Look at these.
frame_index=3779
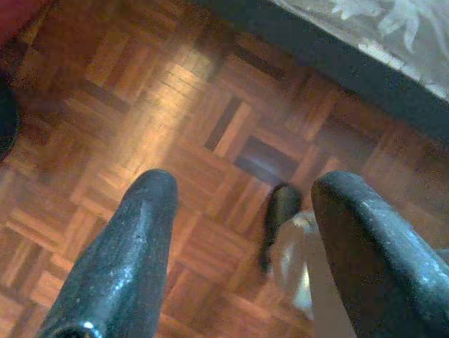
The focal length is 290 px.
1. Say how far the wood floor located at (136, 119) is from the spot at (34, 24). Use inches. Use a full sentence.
The straight-line distance between the wood floor located at (136, 119) and the spot at (34, 24) is 11.8 inches.
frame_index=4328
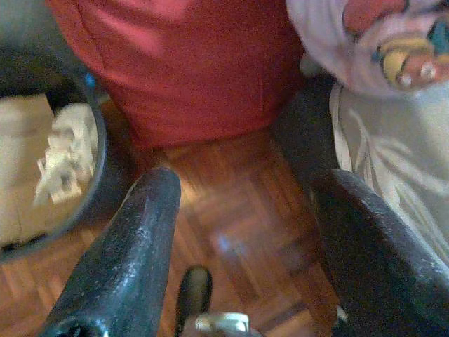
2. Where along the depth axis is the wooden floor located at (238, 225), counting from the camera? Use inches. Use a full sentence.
In camera coordinates, the wooden floor located at (238, 225) has a depth of 26.1 inches.
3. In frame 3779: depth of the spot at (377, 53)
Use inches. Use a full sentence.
The distance from the camera to the spot at (377, 53) is 15.7 inches.
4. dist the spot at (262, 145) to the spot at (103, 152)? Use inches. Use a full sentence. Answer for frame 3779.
Measured in 3D, the distance from the spot at (262, 145) to the spot at (103, 152) is 13.7 inches.
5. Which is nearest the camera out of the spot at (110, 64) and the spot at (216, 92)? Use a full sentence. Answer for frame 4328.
Of the two, the spot at (110, 64) and the spot at (216, 92), the one nearest the camera is the spot at (110, 64).
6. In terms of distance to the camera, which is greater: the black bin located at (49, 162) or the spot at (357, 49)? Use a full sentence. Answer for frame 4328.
Between the black bin located at (49, 162) and the spot at (357, 49), the one lying at greater depth is the black bin located at (49, 162).
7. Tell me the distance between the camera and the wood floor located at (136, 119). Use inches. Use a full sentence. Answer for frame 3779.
In camera coordinates, the wood floor located at (136, 119) has a depth of 24.8 inches.
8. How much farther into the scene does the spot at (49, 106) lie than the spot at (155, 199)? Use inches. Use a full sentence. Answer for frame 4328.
Along the viewing axis, the spot at (49, 106) lies beyond the spot at (155, 199) by 16.4 inches.
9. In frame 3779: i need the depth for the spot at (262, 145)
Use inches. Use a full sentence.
The spot at (262, 145) is at a depth of 25.1 inches.
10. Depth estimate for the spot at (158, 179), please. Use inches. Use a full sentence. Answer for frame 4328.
The spot at (158, 179) lies at roughly 3.5 inches from the camera.
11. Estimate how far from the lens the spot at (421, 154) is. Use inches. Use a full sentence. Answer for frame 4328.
Relative to the camera, the spot at (421, 154) sits at a depth of 12.2 inches.
